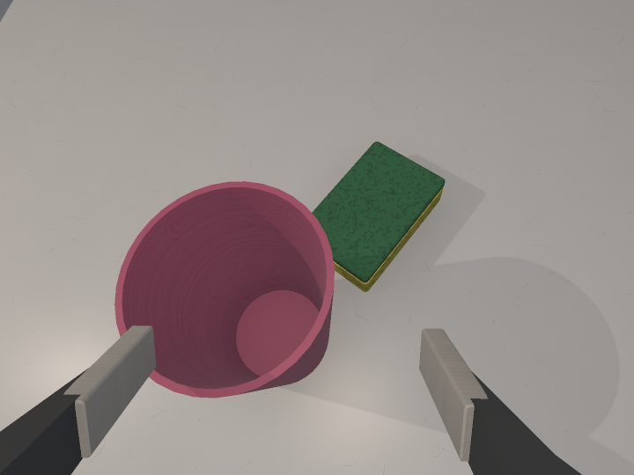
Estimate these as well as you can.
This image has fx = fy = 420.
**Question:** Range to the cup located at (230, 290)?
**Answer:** about 9.8 inches

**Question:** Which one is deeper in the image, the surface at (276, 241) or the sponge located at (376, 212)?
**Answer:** the sponge located at (376, 212)

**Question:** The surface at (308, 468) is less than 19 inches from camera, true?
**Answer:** yes

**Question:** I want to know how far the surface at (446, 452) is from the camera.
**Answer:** about 9.0 inches

